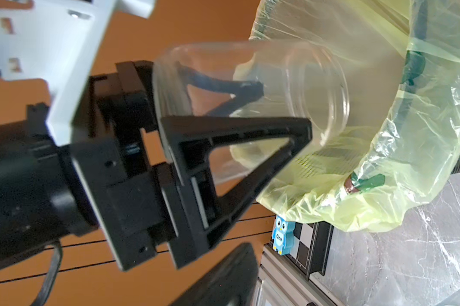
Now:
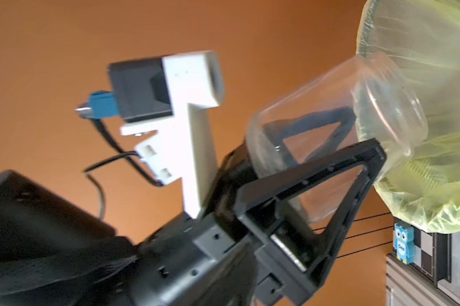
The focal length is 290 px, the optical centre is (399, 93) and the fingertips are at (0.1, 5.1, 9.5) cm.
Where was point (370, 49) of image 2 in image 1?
[271, 23]
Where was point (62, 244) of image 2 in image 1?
out of view
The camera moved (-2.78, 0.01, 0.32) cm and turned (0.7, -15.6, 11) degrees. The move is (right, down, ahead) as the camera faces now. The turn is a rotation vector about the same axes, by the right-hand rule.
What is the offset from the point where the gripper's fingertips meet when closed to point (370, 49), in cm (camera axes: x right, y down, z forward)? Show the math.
Match in image 1: (271, 23)
Lens distortion: small
Without the rotation = (271, 23) rotated by (-0.7, 15.6, -11) degrees = (347, 49)
Disparity in x = 347 - 370 = -23 px
Pixels from centre = 347 - 399 = -52 px
Depth = (focal length * move right - pixels from centre * move ahead) / disparity = (290 * (-2.78) - (-52) * 0.32) / (-23) = (-806.2 - (-16.64)) / (-23) = -789.56 / (-23) = 34.3 cm
Right of the camera ~ -3.5 cm
Down from the camera ~ -4.9 cm
From the fingertips = (right, down, depth) - fingertips = (-3.5, -4.9, 34.3) - (0.1, 5.1, 9.5) = (-3.6, -10.0, 24.8) cm
Between the fingers? no
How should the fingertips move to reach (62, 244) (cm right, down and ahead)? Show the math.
Match in image 1: out of view, so can't triangulate
Estimated depth ~ 15.6 cm
Right of the camera ~ -18.2 cm
Down from the camera ~ 7.6 cm
From the fingertips = (right, down, depth) - fingertips = (-18.2, 7.6, 15.6) - (0.1, 5.1, 9.5) = (-18.3, 2.5, 6.1) cm
Between the fingers? no
